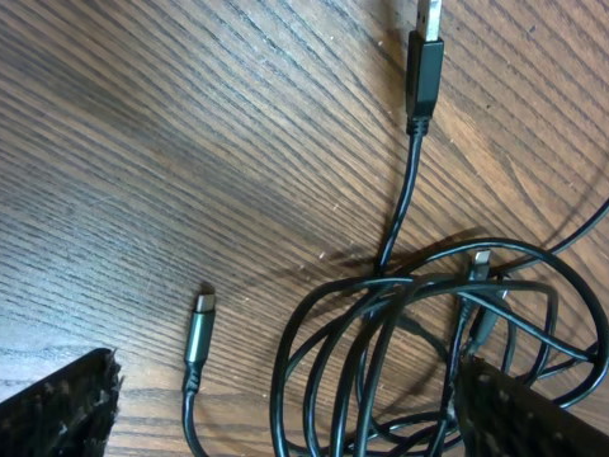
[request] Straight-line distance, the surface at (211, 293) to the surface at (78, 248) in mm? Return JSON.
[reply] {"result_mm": 54}
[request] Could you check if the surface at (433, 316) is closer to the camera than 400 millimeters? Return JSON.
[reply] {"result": true}
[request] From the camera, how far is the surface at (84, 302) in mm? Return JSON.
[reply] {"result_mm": 155}
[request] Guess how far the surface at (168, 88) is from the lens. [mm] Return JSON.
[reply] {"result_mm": 135}
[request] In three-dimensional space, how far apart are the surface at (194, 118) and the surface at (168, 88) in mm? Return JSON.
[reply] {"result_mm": 13}
